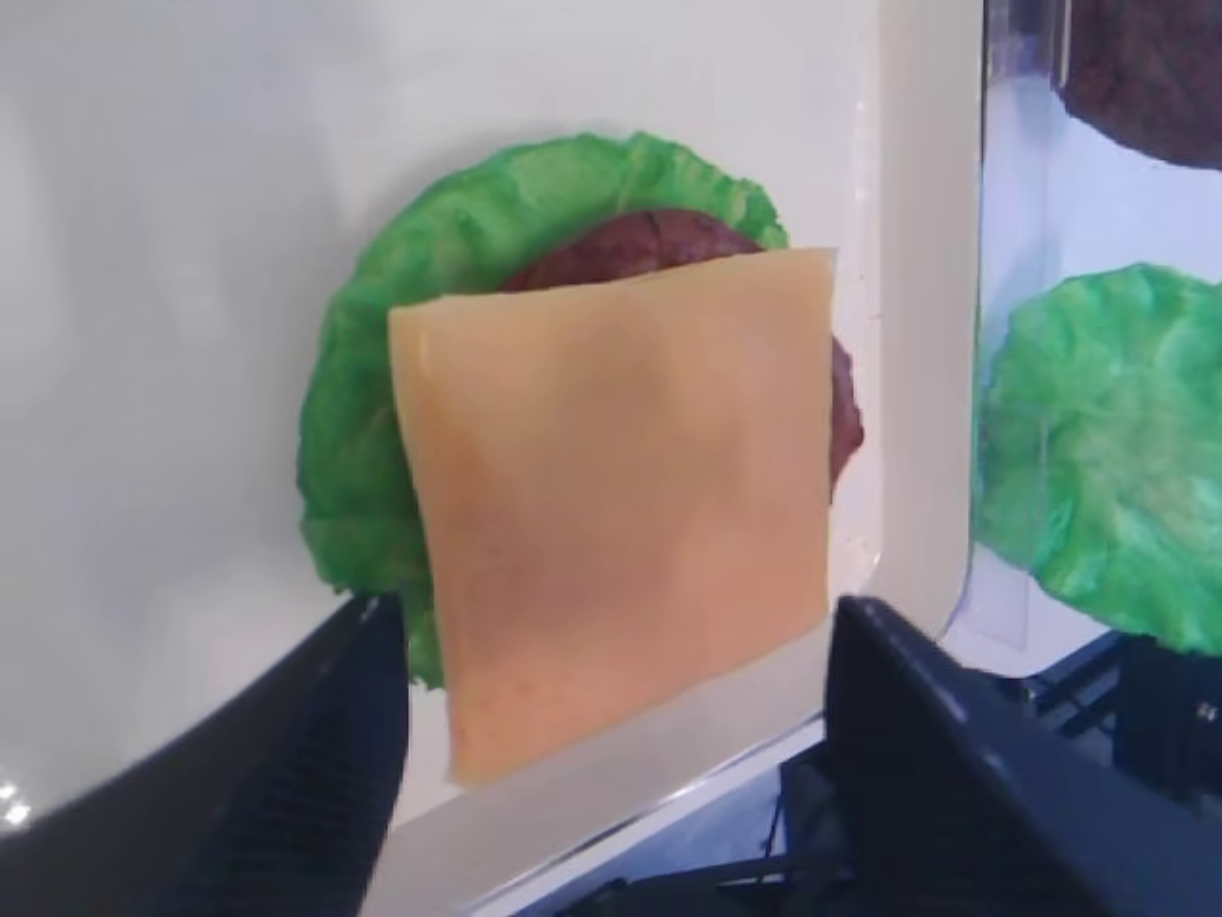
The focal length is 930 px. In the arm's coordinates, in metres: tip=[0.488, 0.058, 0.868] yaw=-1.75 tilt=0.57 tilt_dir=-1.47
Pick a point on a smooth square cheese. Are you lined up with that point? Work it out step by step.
Smooth square cheese: at (623, 497)
Going straight down, the gripper lands at: (504, 551)
Error right in the picture ≈ 0.021 m
Error up in the picture ≈ 0.005 m
Picture right, in the arm's axes = (cos(yaw), sin(yaw)) = (cos(-1.75), sin(-1.75)) = (-0.178, -0.984)
Picture up, in the arm's axes = (-sin(yaw), cos(yaw)) = (0.984, -0.178)
Move = error right · picture right + error up · picture up = 0.021 · (-0.178, -0.984) + 0.005 · (0.984, -0.178) = (0.001, -0.022) m
New position = tip + move = (0.488, 0.058) + (0.001, -0.022) = (0.489, 0.036) m
Length of the move = √(0.001² + (-0.022)²) = 0.022 m
Lined up (within 0.02 m)? 0.022 ≥ 0.02, so no
